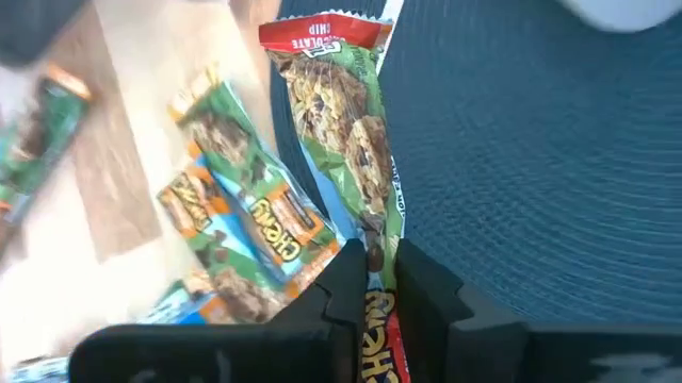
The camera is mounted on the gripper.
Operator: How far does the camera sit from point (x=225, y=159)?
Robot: Around 183 mm.
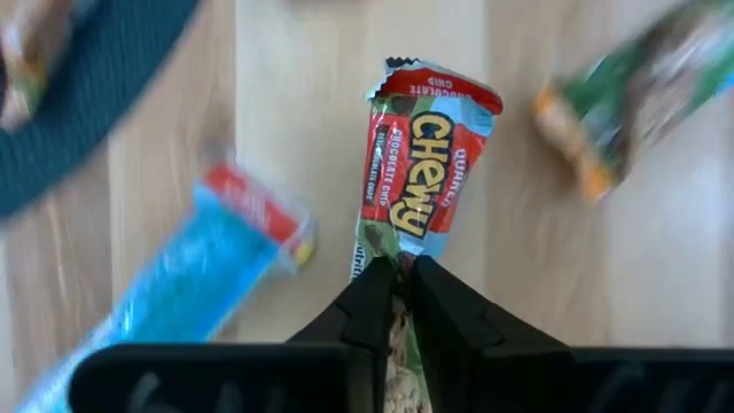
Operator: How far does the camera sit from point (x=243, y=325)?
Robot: Around 135 mm.
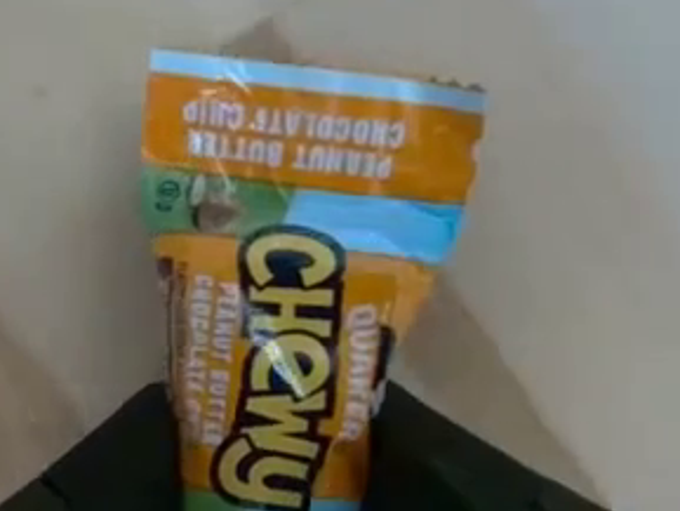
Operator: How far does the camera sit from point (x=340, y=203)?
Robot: Around 80 mm.
